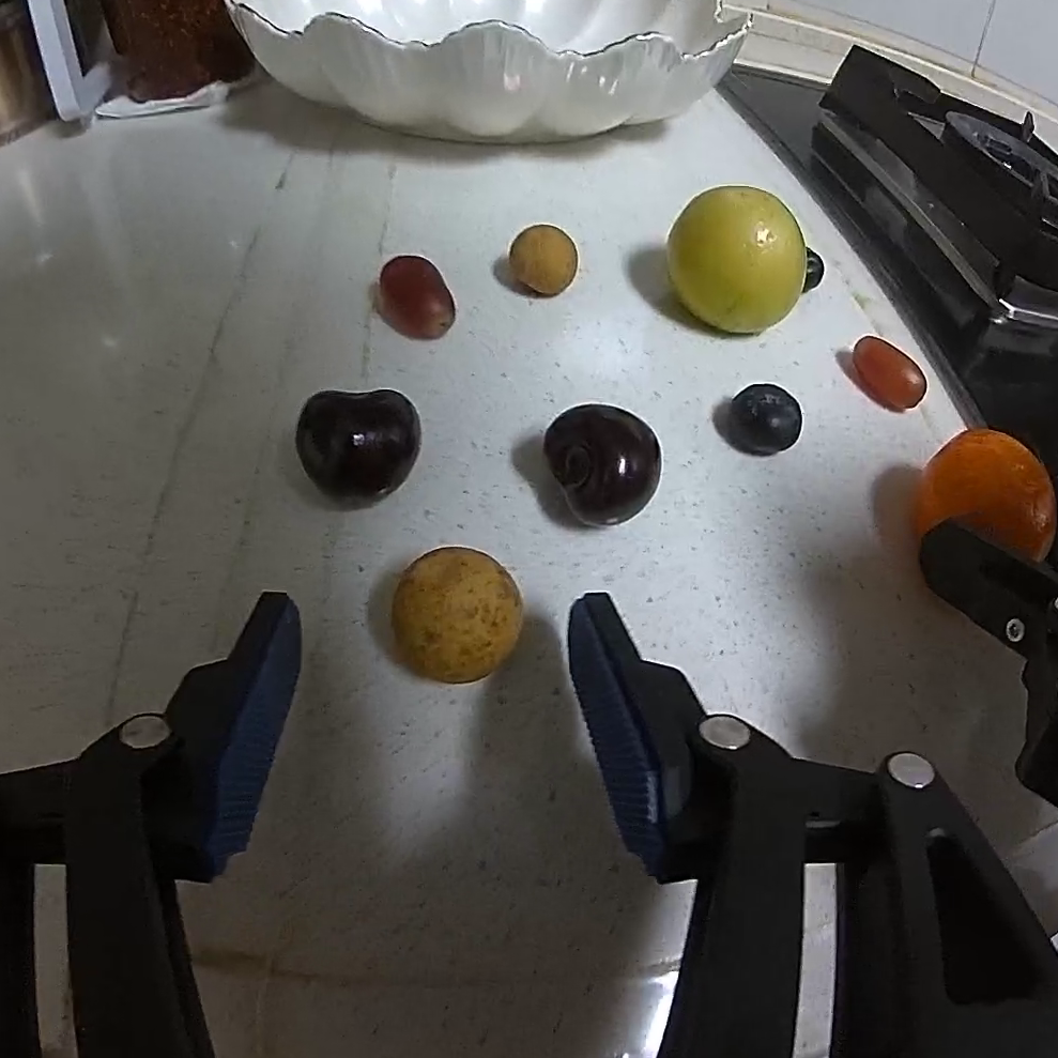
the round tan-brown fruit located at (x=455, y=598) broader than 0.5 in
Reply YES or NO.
YES

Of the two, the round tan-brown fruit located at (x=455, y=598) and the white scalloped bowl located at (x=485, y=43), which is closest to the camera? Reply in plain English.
Of the round tan-brown fruit located at (x=455, y=598) and the white scalloped bowl located at (x=485, y=43), the camera is closer to the round tan-brown fruit.

